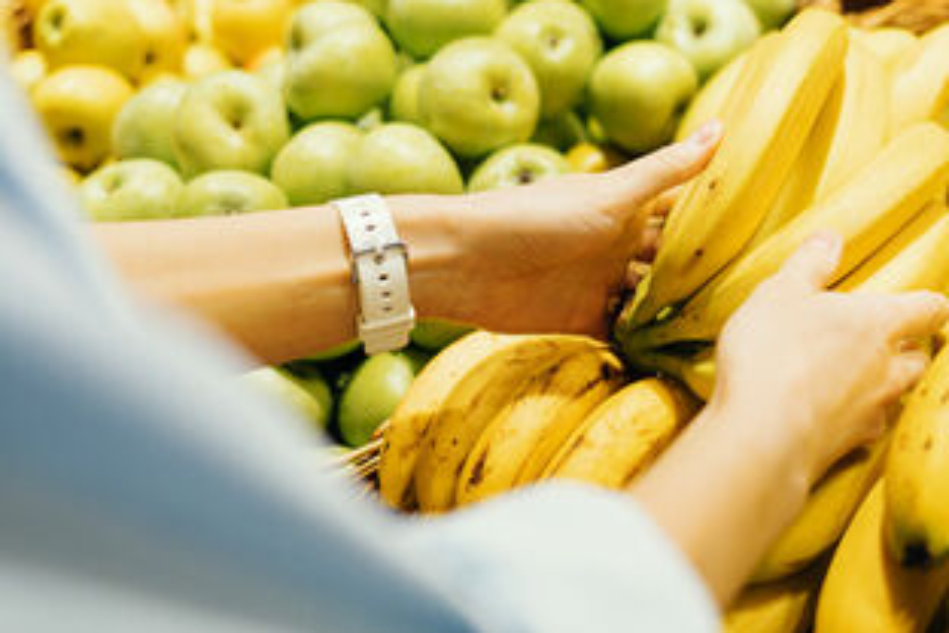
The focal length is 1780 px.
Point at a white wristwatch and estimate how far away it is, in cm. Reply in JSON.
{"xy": [378, 272], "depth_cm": 82.0}
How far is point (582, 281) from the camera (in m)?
0.86
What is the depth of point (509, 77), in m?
1.02
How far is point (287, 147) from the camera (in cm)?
102.9
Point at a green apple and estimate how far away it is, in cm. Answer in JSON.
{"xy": [479, 95], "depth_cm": 100.3}
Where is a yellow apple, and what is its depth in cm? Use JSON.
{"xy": [80, 111], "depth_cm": 114.2}
